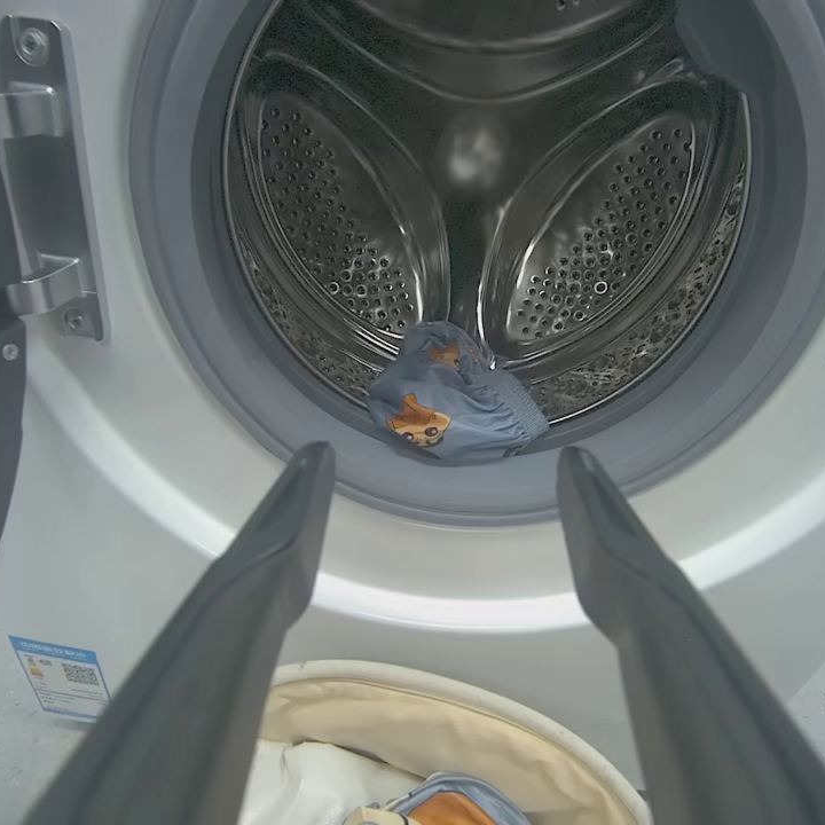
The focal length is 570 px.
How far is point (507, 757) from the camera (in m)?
0.370
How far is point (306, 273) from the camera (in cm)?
66.4
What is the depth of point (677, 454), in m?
0.324
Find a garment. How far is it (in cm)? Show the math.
Position in the image: (452, 397)
Edges: (391, 362), (513, 452)
Size in pixels = √((513 − 391)² + (452 − 362)²) = 152 px
Real size ≈ 11.1 cm
Depth = focal length × real size / size in pixels = 570 × 11.1 / 152 = 41.6 cm
